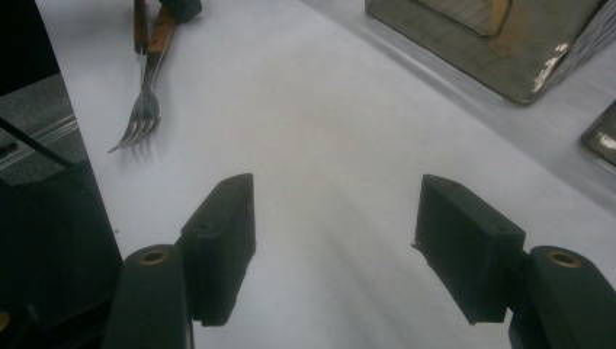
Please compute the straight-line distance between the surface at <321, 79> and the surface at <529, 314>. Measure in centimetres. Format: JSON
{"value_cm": 19.6}
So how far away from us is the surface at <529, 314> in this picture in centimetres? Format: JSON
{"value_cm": 6.1}
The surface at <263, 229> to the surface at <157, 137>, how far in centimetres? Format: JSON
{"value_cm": 10.8}
